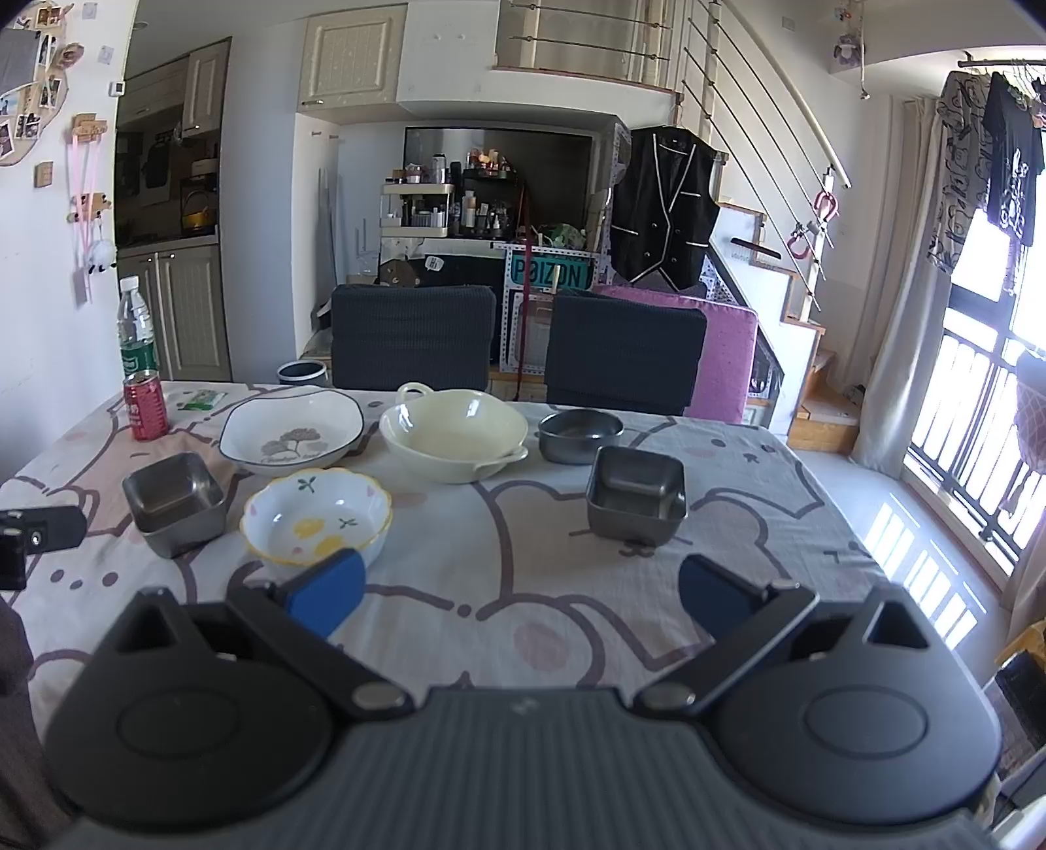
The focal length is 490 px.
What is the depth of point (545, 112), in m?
1.78
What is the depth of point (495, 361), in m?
2.29
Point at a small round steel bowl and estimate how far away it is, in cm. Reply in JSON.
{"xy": [572, 435], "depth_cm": 64.3}
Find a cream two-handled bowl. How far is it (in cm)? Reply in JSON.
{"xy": [448, 435], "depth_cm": 62.6}
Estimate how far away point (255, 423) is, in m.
0.60
